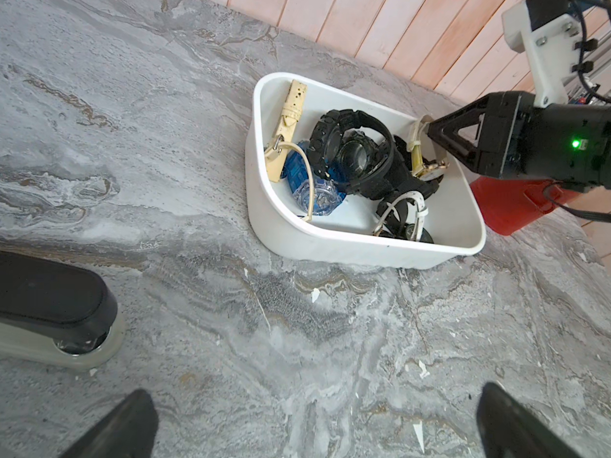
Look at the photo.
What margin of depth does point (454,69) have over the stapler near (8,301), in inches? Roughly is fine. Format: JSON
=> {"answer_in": 18}
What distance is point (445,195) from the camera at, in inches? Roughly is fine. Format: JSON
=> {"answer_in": 14}
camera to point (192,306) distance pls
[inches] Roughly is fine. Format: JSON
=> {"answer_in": 9}
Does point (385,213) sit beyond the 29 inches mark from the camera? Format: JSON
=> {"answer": false}
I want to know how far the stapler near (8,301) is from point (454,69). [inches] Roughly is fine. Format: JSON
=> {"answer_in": 27}
